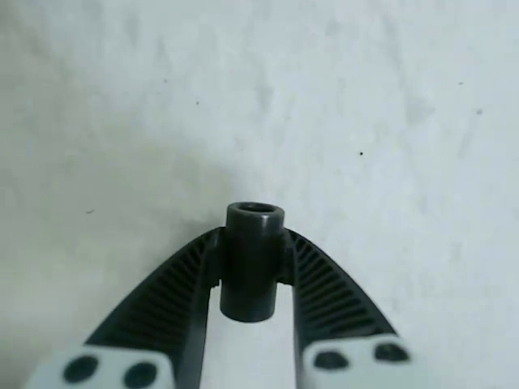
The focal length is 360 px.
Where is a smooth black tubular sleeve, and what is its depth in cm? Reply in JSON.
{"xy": [252, 279], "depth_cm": 12.0}
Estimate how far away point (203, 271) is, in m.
0.109
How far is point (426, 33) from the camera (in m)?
0.146
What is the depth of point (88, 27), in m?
0.130
